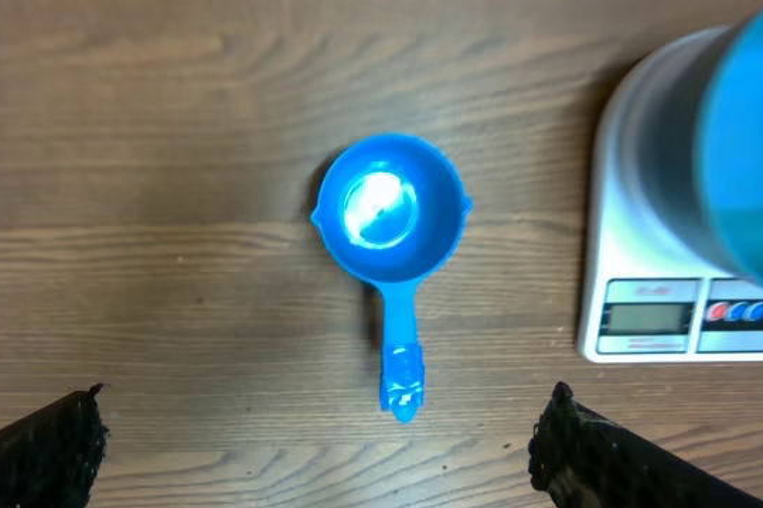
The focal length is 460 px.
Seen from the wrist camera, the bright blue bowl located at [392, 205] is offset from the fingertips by 4.4 cm right.
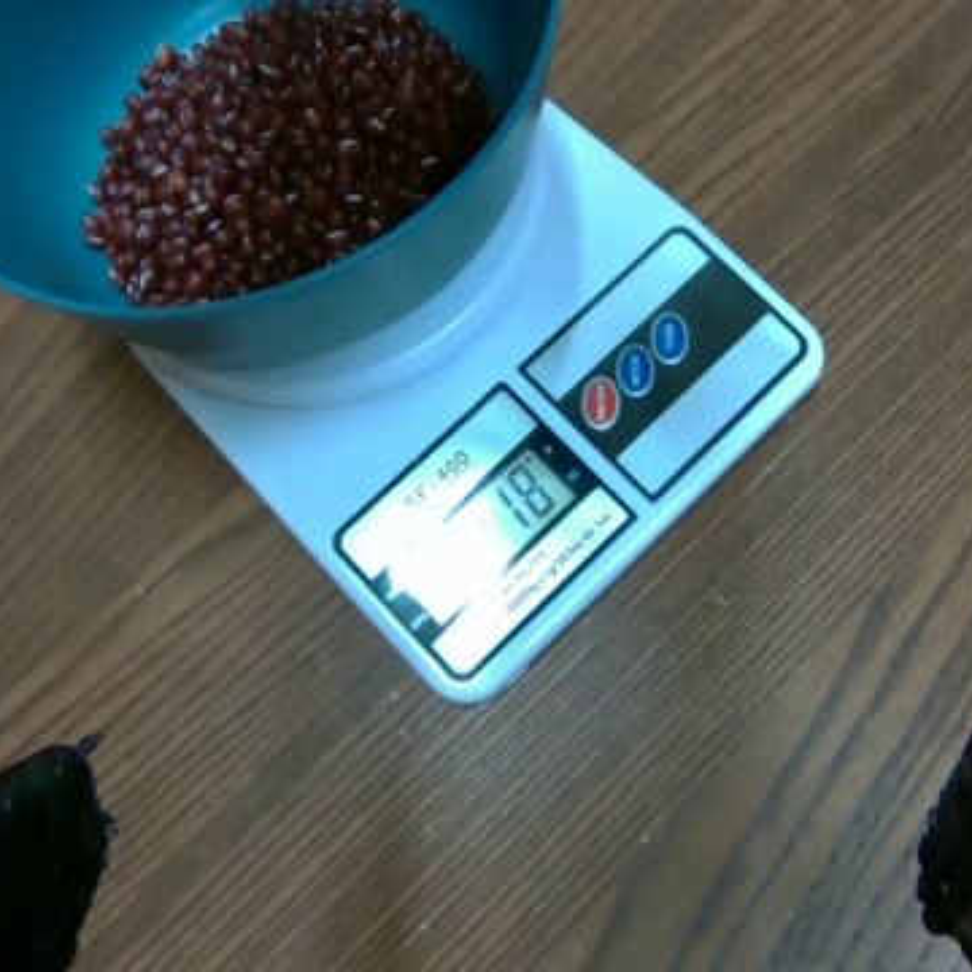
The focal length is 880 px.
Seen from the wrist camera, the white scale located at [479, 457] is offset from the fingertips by 1.5 cm left.
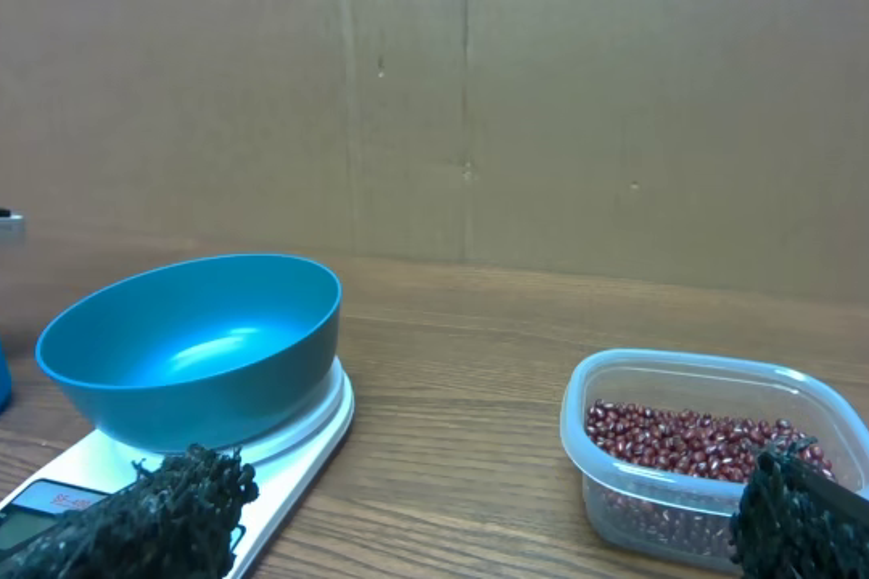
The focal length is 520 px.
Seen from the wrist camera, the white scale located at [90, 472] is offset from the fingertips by 24.1 cm left.
